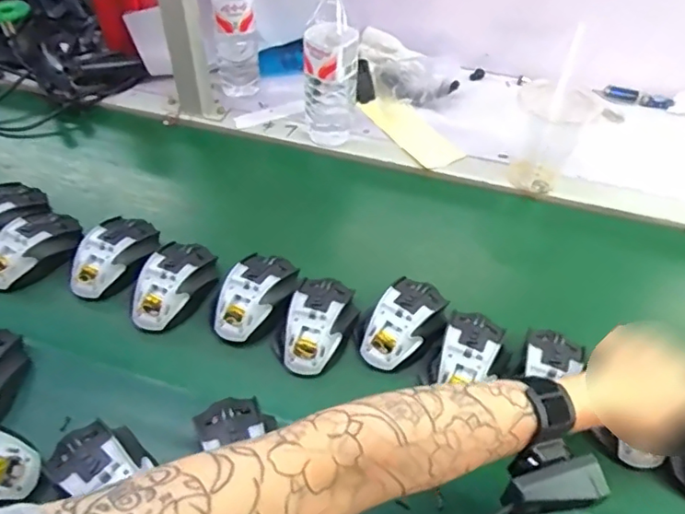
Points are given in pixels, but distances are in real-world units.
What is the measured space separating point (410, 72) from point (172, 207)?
0.411 m

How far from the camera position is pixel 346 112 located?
0.795 m

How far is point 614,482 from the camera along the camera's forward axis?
0.505 meters

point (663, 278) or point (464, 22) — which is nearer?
point (663, 278)

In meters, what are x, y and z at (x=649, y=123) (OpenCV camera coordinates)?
(0.467, -0.203, 0.885)

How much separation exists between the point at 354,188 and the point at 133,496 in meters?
0.567

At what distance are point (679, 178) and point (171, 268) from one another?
69.0cm

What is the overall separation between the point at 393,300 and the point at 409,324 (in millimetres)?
33

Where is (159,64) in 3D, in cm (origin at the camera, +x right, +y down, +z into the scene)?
(-29.6, -31.2, 91.4)

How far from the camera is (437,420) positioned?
0.363 metres

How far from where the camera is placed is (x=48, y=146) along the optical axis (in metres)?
0.845

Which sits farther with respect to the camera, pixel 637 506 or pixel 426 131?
pixel 426 131

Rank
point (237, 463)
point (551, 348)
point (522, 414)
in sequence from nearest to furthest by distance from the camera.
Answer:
point (237, 463) → point (522, 414) → point (551, 348)

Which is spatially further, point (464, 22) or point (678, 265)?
point (464, 22)

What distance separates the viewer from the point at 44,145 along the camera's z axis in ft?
2.768

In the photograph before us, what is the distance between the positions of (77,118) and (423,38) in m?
0.587

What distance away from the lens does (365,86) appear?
0.918 meters

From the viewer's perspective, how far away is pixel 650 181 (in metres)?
0.799

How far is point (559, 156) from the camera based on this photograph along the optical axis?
0.743 meters

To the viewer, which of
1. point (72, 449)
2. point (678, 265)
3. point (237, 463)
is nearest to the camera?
point (237, 463)

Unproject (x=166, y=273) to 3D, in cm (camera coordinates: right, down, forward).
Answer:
(-19.2, 1.8, 61.5)

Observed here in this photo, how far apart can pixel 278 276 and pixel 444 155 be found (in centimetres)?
33.0

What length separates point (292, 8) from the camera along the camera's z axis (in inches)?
38.38
